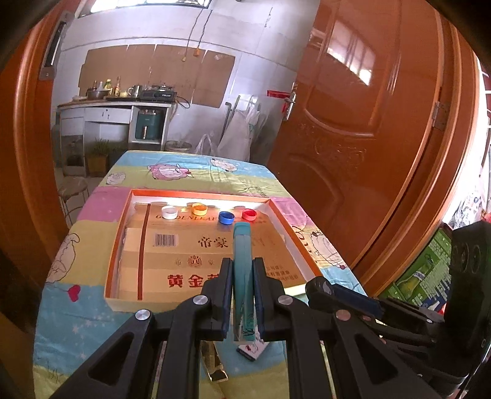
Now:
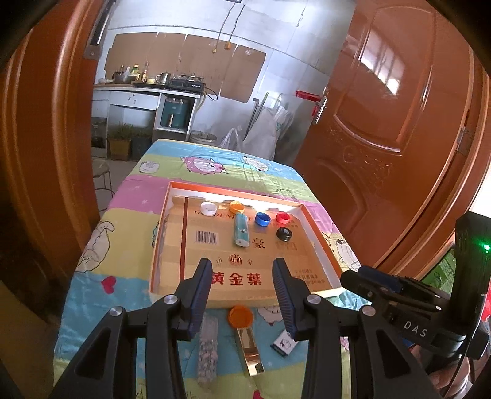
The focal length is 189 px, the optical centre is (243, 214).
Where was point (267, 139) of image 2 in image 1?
[241, 142]
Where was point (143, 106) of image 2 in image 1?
[117, 120]
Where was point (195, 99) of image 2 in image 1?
[166, 108]
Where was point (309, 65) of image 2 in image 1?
[279, 64]
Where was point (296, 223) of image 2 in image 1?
[264, 219]
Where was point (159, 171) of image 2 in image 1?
[125, 181]
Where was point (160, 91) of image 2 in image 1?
[132, 104]
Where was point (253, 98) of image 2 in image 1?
[225, 102]
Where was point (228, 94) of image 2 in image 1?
[200, 101]
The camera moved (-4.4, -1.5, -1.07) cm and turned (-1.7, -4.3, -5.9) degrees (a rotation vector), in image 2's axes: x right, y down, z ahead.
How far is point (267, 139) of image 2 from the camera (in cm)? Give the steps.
Same point in image 1: (241, 142)
Lens distortion: small
Corrected for the turn = (241, 142) rotated by (1.7, 4.3, 5.9) degrees = (263, 136)
Disparity in x = 263 - 267 = -4 px, too small to triangulate
Depth ~ 143.9 cm
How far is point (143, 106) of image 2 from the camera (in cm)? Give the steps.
Same point in image 1: (117, 120)
Lens distortion: too large to triangulate
Depth ~ 126.8 cm
